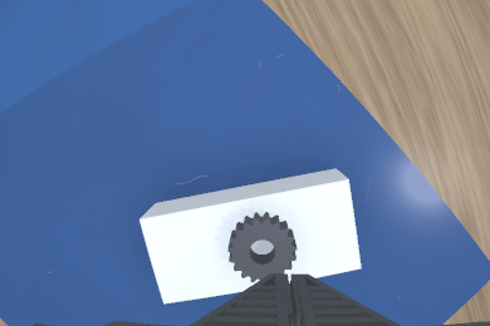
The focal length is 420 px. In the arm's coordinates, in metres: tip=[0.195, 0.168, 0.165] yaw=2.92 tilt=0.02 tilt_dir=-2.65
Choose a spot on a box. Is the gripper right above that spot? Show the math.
Box: pixel (212, 217)
Where the gripper would land: (279, 228)
Gap right in the picture ≈ -0.035 m
Gap up in the picture ≈ 0.002 m
Picture right, in the arm's axes = (cos(yaw), sin(yaw)) = (cos(2.92), sin(2.92)) = (-0.976, 0.220)
Picture up, in the arm's axes = (-sin(yaw), cos(yaw)) = (-0.220, -0.976)
Move = gap right × picture right + gap up × picture up = -0.035 × (-0.976, 0.220) + 0.002 × (-0.220, -0.976) = (0.034, -0.010) m
Goal = tip + move = (0.195, 0.168) + (0.034, -0.010) = (0.229, 0.158) m
Distance to move = √(0.034² + (-0.010)²) = 0.035 m
Lined up (within 0.02 m)? 0.035 ≥ 0.02, so no
